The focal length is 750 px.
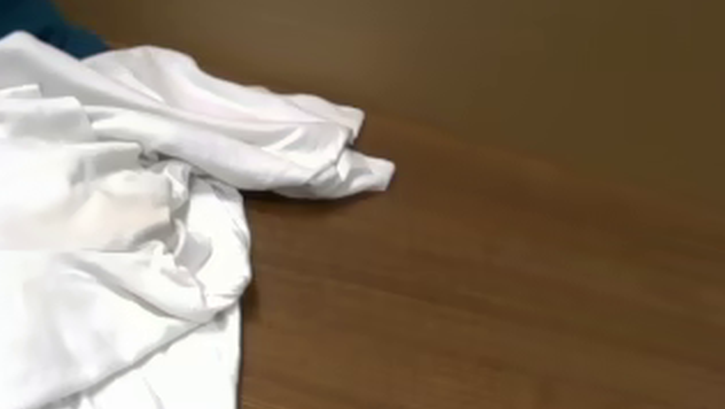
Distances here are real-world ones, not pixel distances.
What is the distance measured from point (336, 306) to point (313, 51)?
0.281m

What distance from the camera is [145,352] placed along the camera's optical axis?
0.328m

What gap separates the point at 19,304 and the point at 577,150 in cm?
45.6

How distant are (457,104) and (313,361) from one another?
32.0 centimetres

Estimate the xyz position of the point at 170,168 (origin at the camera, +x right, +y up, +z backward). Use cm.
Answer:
(-11.4, 2.1, -44.1)

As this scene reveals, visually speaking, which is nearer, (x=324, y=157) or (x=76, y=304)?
(x=76, y=304)

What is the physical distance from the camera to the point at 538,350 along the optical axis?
1.329 feet

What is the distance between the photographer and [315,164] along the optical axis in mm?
479

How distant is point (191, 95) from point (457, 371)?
0.293 m

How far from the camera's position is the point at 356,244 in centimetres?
45.0

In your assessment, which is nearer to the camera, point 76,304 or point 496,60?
point 76,304

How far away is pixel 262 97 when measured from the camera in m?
0.568

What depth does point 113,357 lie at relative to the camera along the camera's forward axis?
0.318 metres

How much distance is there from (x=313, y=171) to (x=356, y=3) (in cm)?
18.0

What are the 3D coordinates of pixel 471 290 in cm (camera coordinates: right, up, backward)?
(6.4, -5.0, -43.9)

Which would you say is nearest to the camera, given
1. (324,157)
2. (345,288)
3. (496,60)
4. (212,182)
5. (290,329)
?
(290,329)

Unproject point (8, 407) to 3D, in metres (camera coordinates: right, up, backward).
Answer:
(-0.131, -0.075, -0.273)

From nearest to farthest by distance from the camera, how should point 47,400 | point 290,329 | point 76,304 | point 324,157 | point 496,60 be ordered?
point 47,400
point 76,304
point 290,329
point 324,157
point 496,60

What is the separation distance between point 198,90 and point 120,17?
12.9 cm

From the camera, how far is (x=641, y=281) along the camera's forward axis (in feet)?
1.624

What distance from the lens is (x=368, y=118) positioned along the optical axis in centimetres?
61.2

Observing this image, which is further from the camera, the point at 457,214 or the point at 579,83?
the point at 579,83

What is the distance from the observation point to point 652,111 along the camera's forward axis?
23.37 inches
